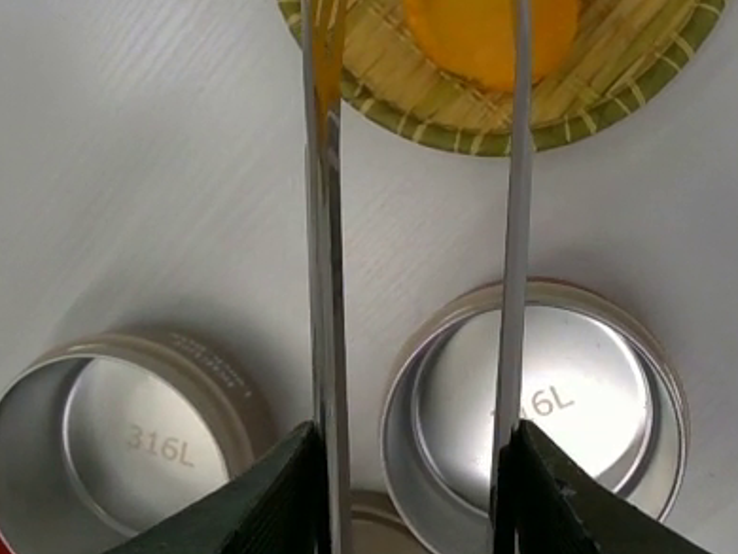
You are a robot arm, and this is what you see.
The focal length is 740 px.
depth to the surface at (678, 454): 9.8 inches
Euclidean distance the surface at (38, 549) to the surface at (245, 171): 7.2 inches
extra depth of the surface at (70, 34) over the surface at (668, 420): 2.2 inches
